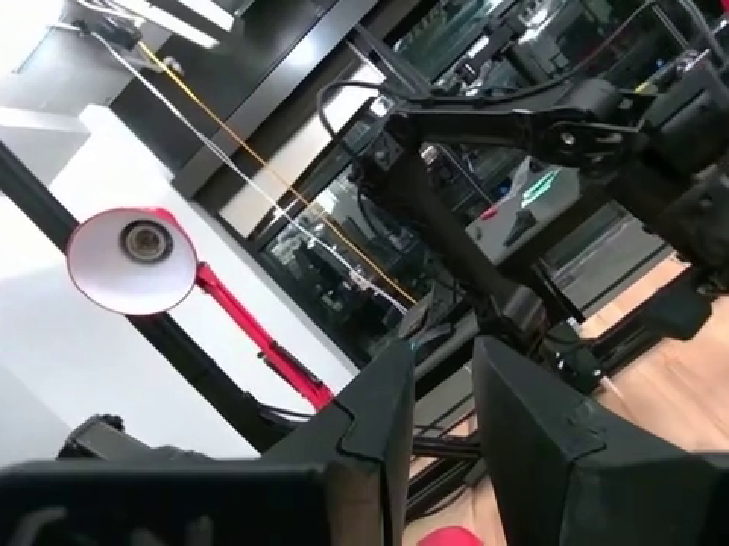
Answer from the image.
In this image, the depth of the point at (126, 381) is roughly 3.0 m.
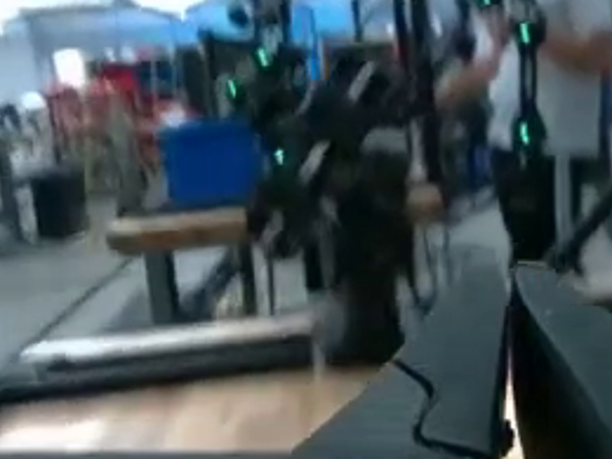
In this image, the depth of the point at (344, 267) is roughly 0.8 m.
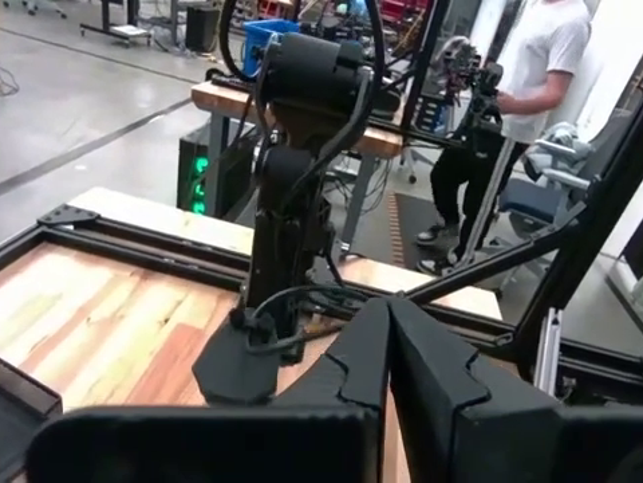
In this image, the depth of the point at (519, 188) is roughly 2.4 m.
